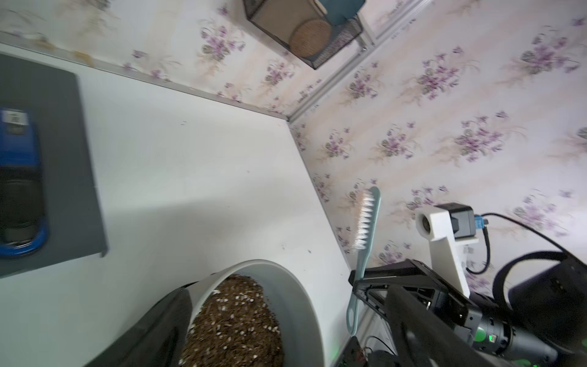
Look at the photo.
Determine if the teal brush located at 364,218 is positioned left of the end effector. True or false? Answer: False
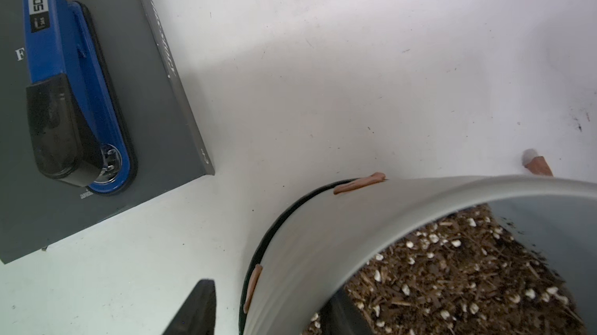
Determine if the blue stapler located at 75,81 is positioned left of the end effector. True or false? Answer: True
